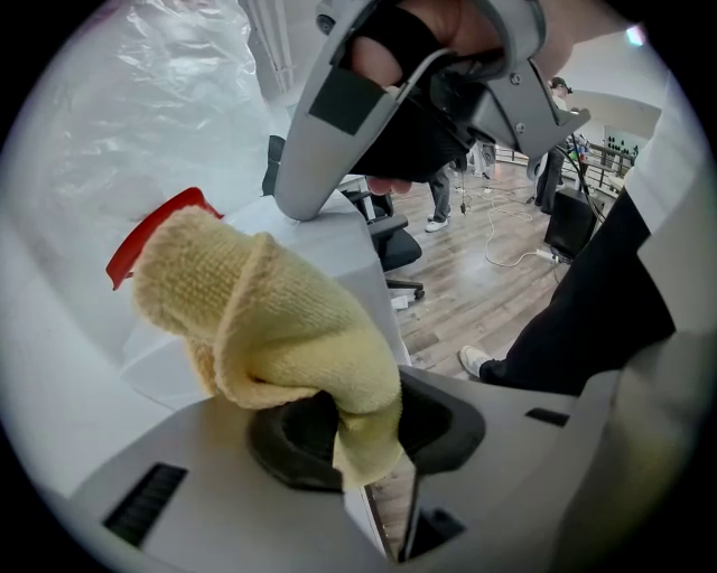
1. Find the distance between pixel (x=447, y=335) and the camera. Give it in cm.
It's about 82.3 centimetres away.
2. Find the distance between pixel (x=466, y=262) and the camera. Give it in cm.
It's about 115.7 centimetres away.
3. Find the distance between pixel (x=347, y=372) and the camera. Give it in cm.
It's about 6.2 centimetres away.
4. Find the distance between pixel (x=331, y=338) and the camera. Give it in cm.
It's about 6.4 centimetres away.
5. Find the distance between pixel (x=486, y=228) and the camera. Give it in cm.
It's about 139.5 centimetres away.
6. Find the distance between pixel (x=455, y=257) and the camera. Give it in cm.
It's about 122.4 centimetres away.
